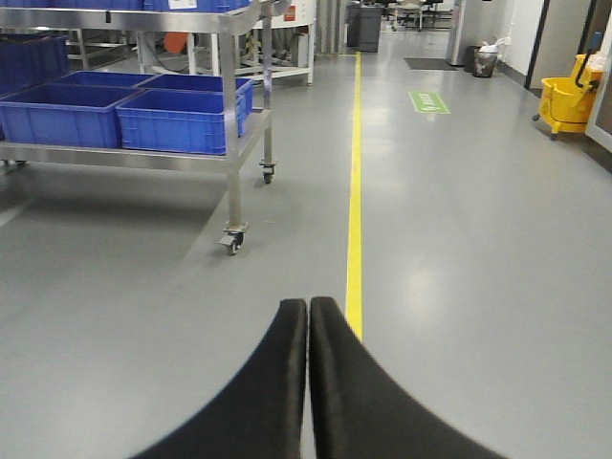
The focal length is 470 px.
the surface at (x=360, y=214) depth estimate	2.26 m.
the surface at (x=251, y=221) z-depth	2.16 m.
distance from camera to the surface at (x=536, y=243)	2.06 m.
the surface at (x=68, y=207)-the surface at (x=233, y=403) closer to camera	The surface at (x=233, y=403).
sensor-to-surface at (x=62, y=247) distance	1.93 m.
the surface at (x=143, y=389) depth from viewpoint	1.28 m.
